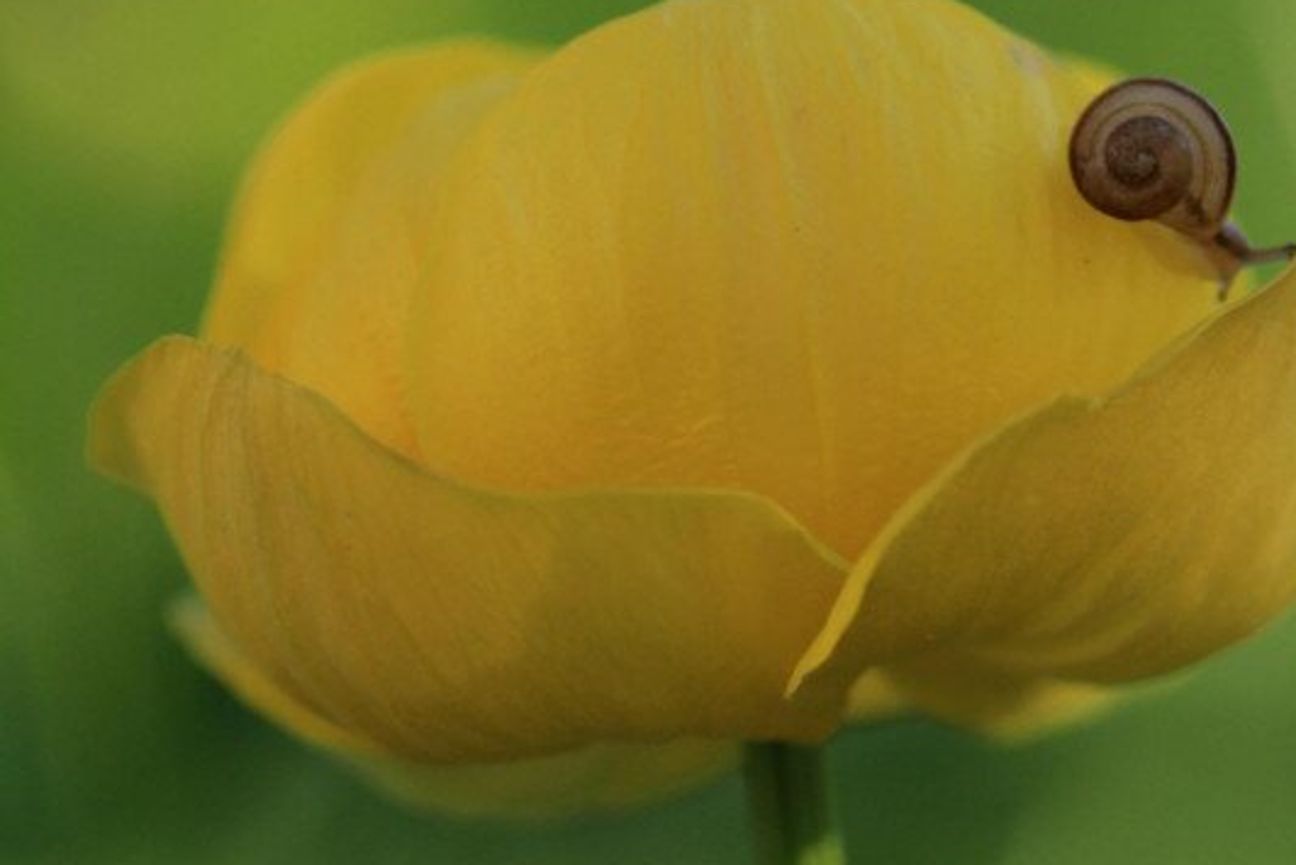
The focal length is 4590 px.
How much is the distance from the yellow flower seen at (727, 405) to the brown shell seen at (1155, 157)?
1.4 centimetres
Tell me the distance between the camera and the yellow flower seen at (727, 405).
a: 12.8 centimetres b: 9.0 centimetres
a
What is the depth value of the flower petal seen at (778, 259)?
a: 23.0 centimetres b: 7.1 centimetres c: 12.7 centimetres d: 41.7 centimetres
c
